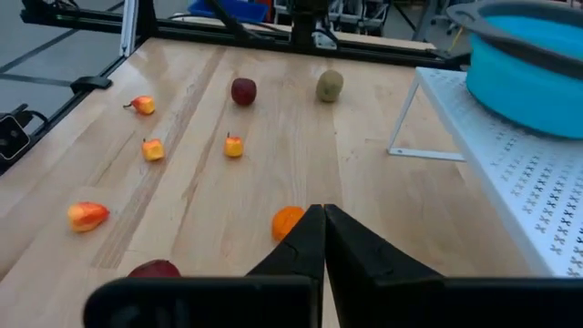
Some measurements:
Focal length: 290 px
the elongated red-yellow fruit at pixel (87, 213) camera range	303 mm
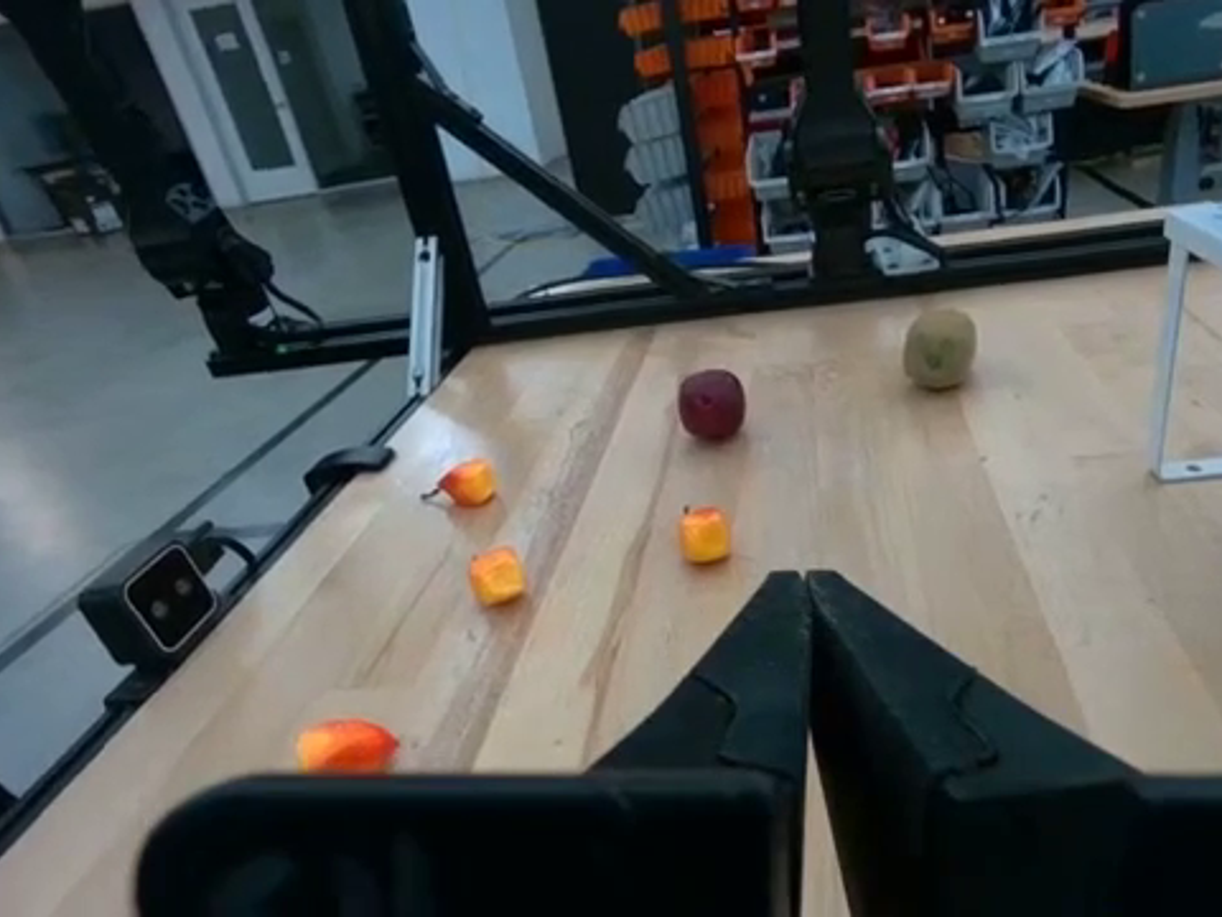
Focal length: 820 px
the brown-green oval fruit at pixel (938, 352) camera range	539 mm
